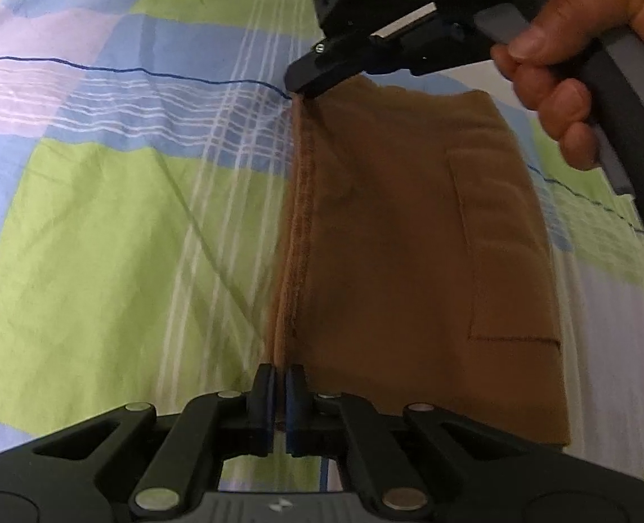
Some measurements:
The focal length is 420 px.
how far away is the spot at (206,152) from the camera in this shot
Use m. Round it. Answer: 0.24 m
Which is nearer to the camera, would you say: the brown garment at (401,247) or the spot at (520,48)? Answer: the spot at (520,48)
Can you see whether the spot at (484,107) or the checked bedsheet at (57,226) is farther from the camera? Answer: the spot at (484,107)
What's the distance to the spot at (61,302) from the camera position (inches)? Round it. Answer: 7 in
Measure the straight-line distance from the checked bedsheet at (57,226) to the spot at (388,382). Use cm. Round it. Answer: 18 cm
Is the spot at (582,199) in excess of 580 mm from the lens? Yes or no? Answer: no
